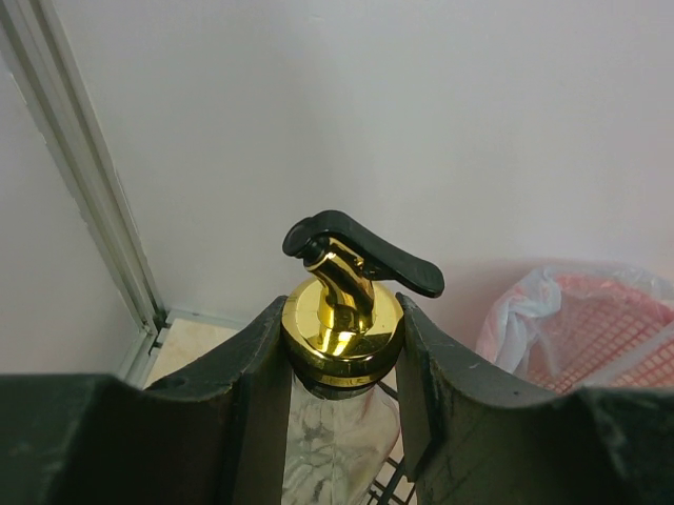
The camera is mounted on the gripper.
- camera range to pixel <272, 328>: 10.9 centimeters
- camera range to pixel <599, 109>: 28.7 centimeters
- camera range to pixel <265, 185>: 38.4 centimeters
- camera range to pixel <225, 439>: 6.1 centimeters
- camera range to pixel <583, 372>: 45.5 centimeters
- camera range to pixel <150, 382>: 50.0 centimeters
